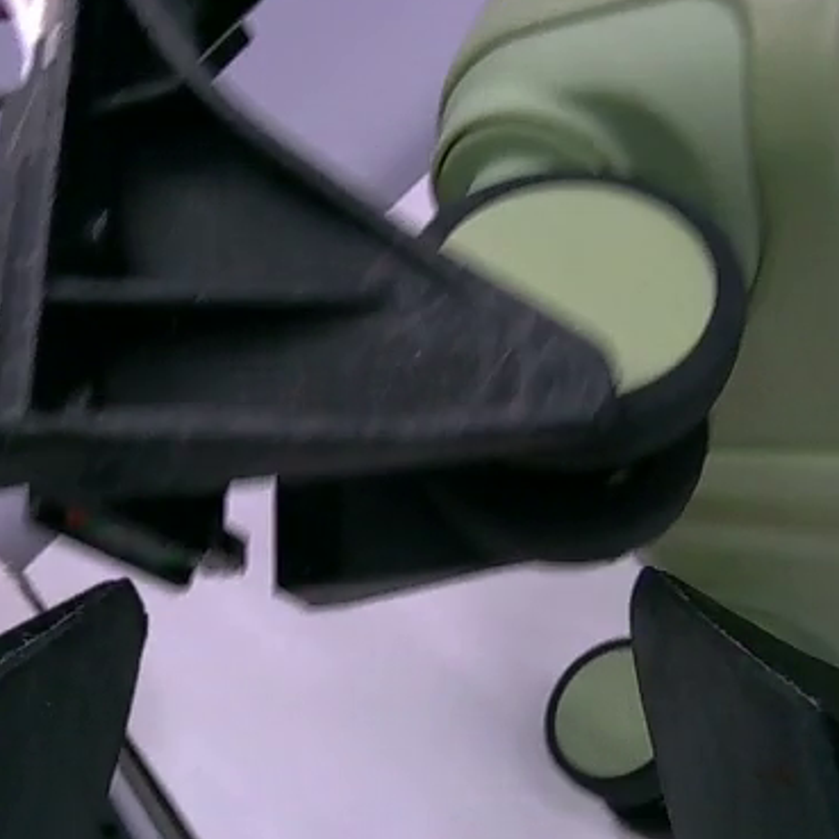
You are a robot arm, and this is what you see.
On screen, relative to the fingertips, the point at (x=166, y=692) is lower.
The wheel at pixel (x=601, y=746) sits 0.210 metres from the gripper's fingertips.
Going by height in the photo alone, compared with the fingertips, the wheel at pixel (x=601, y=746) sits lower.
